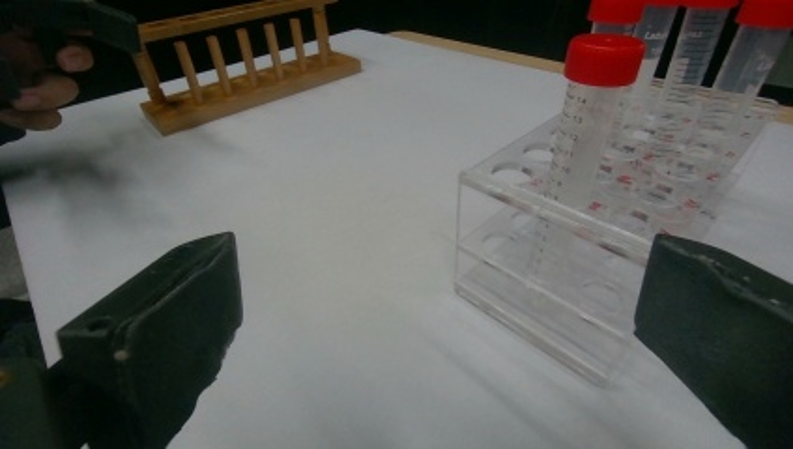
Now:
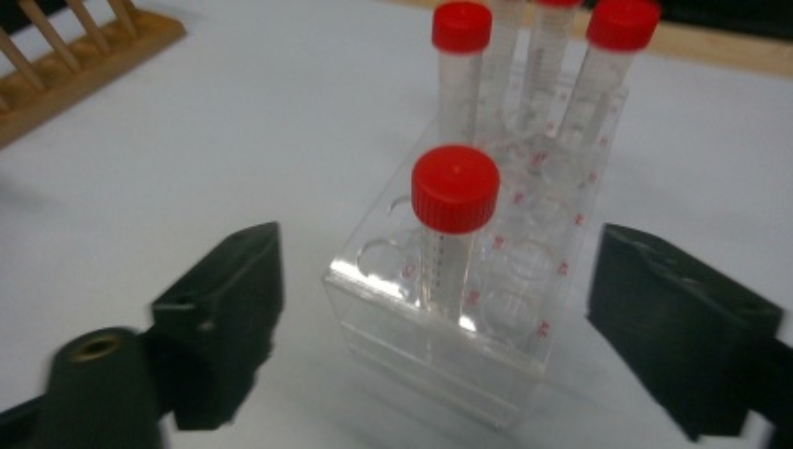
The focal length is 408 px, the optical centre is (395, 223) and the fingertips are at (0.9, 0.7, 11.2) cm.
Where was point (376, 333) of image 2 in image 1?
[490, 255]
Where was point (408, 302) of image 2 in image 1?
[535, 194]
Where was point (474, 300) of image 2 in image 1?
[596, 208]
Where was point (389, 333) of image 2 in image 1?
[502, 254]
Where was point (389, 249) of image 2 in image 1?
[518, 173]
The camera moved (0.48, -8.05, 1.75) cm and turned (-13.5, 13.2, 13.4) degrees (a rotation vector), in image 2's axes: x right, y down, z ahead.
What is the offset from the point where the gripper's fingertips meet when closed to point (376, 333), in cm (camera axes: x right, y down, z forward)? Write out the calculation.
Match in image 1: (490, 255)
Lens distortion: small
Corrected for the turn = (490, 255) rotated by (13.5, -13.2, -13.4) degrees = (389, 147)
Disparity in y = 147 - 333 = -186 px
Pixels from centre = 147 - 223 = -76 px
Depth = (focal length * move down - pixels from centre * move ahead) / disparity = (408 * (-8.05) - (-76) * 1.75) / (-186) = (-3284.4 - (-133)) / (-186) = -3151.4 / (-186) = 16.9 cm
Right of the camera = (x - centre x) * depth / focal length = (376 - 395) * 16.9 / 408 = -0.8 cm
Down from the camera = (y - centre y) * depth / focal length = (333 - 223) * 16.9 / 408 = 4.6 cm
From the fingertips = (right, down, depth) - fingertips = (-0.8, 4.6, 16.9) - (0.9, 0.7, 11.2) = (-1.7, 3.9, 5.7) cm
Would the fingertips close on that exact spot? no
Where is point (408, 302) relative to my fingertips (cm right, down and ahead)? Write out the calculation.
Match in image 1: (535, 194)
Lens distortion: small
Corrected for the turn = (535, 194) rotated by (13.5, -13.2, -13.4) degrees = (419, 77)
Disparity in y = 77 - 302 = -225 px
Pixels from centre = 77 - 223 = -146 px
Depth = (focal length * move down - pixels from centre * move ahead) / disparity = (408 * (-8.05) - (-146) * 1.75) / (-225) = (-3284.4 - (-255.5)) / (-225) = -3028.9 / (-225) = 13.5 cm
Right of the camera = (x - centre x) * depth / focal length = (408 - 395) * 13.5 / 408 = 0.4 cm
Down from the camera = (y - centre y) * depth / focal length = (302 - 223) * 13.5 / 408 = 2.6 cm
From the fingertips = (right, down, depth) - fingertips = (0.4, 2.6, 13.5) - (0.9, 0.7, 11.2) = (-0.5, 1.9, 2.3) cm
Would the fingertips close on that exact spot? no
